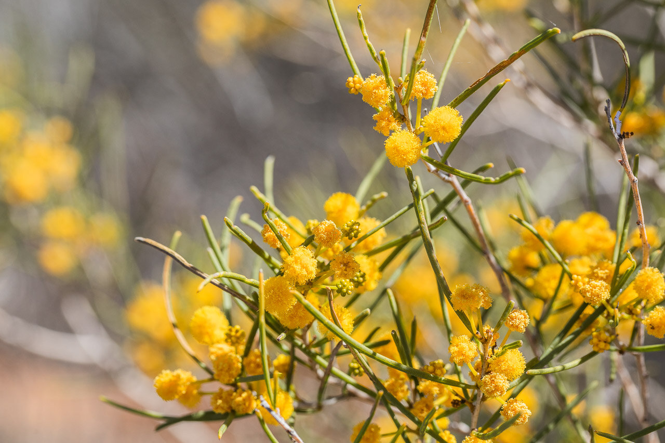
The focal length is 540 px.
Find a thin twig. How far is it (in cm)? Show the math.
Location: (196, 270)
Endpoints: (136, 237), (257, 308)
Apparent size = √((257 − 136)² + (308 − 237)²) = 140 px
Physical size ≈ 2.3 cm
Depth = focal length × physical size / apparent size = 540 × 2.3 / 140 = 8.9 cm
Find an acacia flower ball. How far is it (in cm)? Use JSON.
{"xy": [173, 383], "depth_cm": 10.2}
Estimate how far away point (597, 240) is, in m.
0.105
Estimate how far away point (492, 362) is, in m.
0.084
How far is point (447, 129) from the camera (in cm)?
8.0
